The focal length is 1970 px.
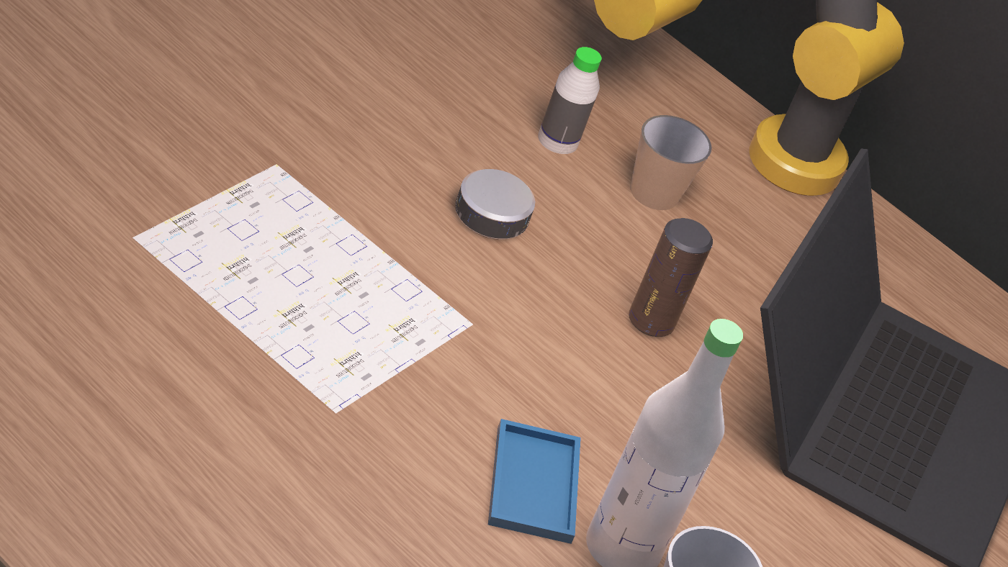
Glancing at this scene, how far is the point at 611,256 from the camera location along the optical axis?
2.200m

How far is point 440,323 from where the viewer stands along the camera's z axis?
205.2cm

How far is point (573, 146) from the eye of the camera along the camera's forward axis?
2308 millimetres

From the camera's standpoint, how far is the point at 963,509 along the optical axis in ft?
6.686

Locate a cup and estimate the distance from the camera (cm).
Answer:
(667, 160), 221.7 cm

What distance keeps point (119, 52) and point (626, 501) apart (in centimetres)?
83.2

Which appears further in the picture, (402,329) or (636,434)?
(402,329)

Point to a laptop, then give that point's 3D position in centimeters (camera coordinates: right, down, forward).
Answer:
(882, 393), at (41.1, 12.0, 213.4)

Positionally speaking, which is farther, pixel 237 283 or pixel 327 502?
pixel 237 283

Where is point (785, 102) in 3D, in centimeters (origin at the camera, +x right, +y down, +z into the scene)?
(37.3, -23.9, 260.1)

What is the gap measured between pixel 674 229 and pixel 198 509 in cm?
58.4

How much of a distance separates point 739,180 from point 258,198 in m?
0.600

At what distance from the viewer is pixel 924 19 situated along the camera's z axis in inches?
94.74

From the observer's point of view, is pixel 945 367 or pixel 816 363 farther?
pixel 945 367

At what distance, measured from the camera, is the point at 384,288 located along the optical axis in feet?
6.783

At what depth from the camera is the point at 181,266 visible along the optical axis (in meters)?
2.014

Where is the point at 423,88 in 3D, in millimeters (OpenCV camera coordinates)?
(-96, -232, 2331)

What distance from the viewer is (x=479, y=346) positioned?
2043 millimetres

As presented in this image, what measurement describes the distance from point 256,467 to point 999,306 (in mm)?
953
